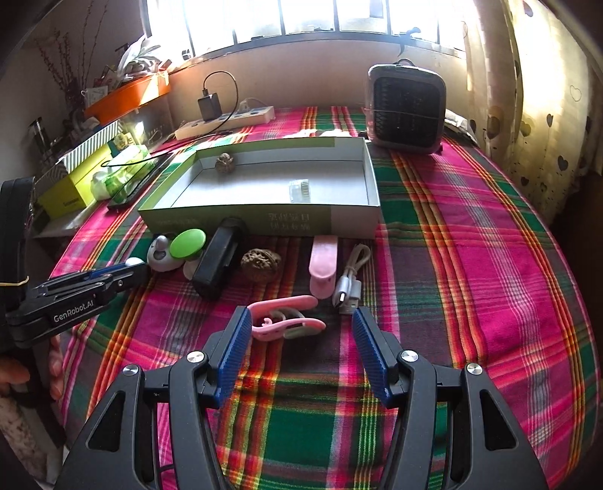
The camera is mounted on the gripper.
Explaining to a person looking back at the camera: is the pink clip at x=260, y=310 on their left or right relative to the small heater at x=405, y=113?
right

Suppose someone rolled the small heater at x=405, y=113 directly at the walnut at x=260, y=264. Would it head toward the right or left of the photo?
left

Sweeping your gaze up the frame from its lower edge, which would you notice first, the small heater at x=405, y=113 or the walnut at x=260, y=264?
the walnut

